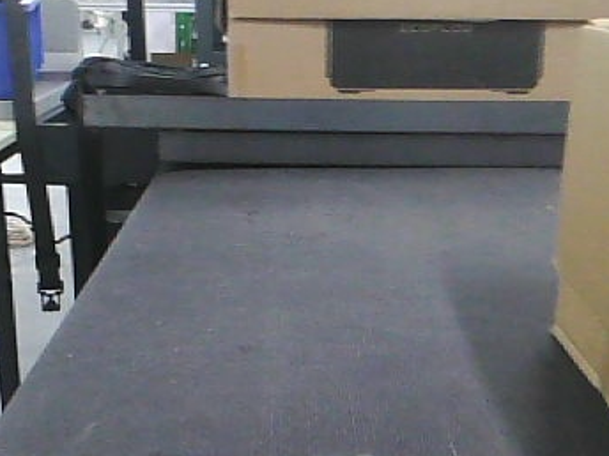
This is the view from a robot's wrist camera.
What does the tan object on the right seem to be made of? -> It seems to be made of cardboard.
Kindly provide the distance between the spot at pixel (185, 304) and the point at (316, 336). In cm, please. -> 11.5 cm
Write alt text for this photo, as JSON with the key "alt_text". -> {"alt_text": "A dark grey flat work surface with a raised ledge at the back and tan boxy objects at the back and right"}
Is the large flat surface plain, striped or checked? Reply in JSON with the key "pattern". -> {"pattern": "plain"}
